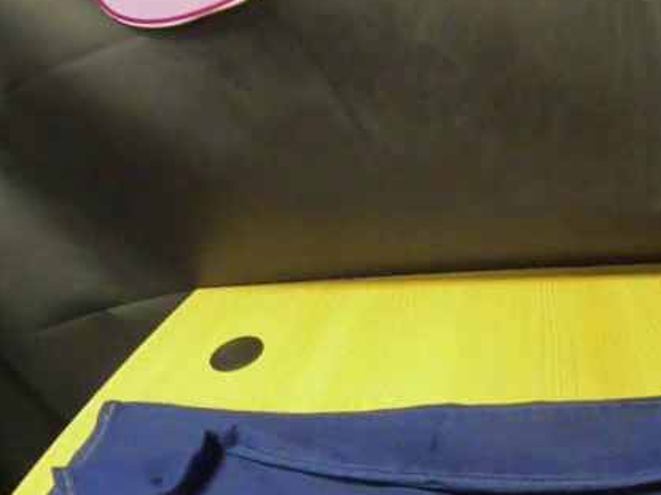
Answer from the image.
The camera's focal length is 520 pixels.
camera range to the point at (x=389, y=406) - 13.8 inches.
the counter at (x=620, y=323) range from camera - 14.1 inches.
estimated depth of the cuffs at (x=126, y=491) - 11.5 inches.
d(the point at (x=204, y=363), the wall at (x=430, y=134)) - 12.5 inches.
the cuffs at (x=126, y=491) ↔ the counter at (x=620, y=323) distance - 15.9 inches.
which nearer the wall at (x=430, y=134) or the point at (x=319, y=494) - The point at (x=319, y=494).
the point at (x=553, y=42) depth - 13.5 inches.
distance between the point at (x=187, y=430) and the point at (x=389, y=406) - 6.0 inches.
